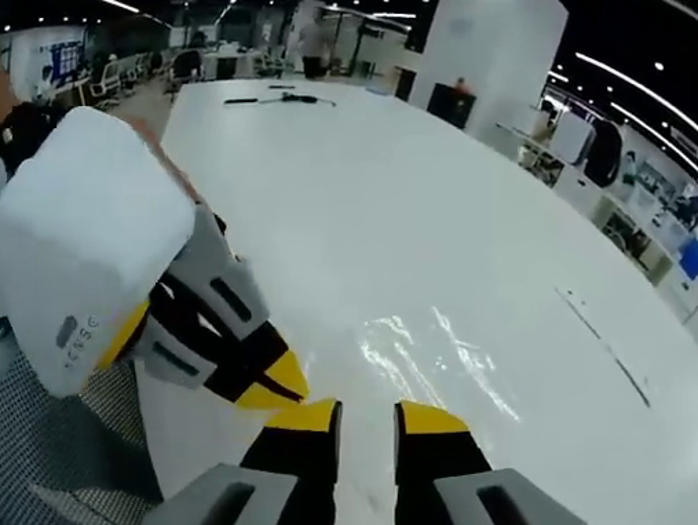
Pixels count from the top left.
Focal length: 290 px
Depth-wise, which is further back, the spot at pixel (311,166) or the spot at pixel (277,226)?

spot at pixel (311,166)

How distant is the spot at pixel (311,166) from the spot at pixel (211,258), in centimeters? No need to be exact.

45

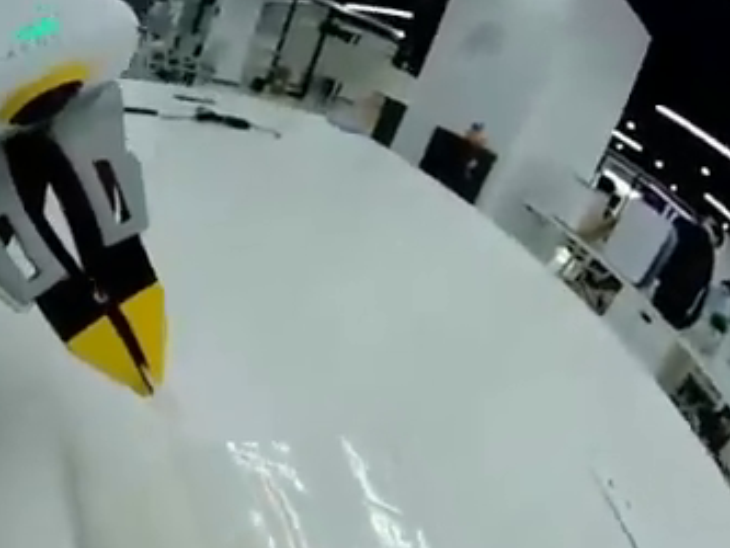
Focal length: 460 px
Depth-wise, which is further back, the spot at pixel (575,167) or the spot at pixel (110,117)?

spot at pixel (575,167)

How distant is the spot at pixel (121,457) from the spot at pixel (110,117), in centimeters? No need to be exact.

18

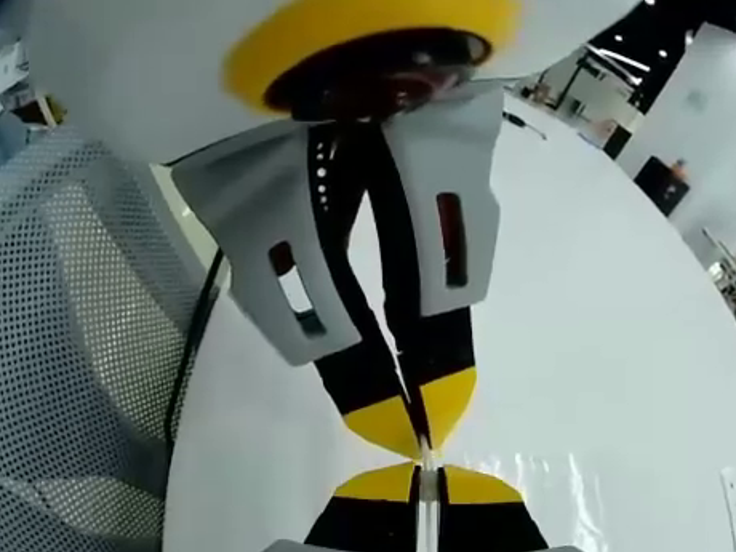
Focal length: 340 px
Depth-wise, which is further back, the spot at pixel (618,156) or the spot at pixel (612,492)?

spot at pixel (618,156)

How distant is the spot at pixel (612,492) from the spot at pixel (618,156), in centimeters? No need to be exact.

300

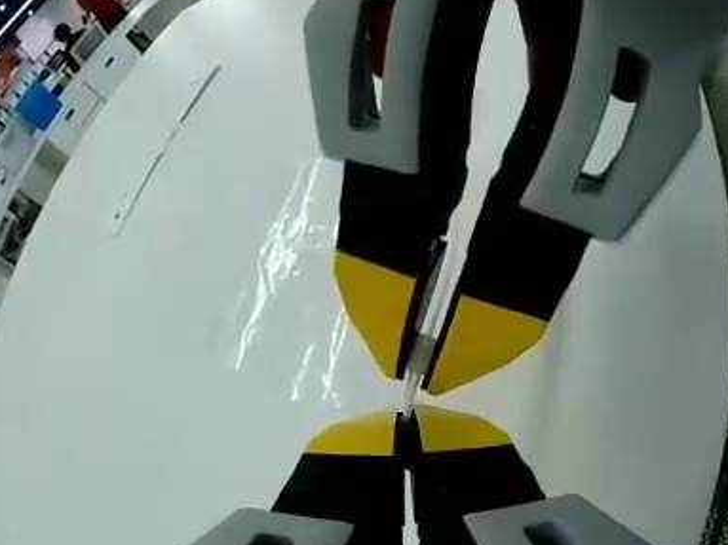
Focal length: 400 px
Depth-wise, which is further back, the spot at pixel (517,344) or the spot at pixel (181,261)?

spot at pixel (181,261)

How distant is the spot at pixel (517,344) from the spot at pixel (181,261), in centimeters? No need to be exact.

33

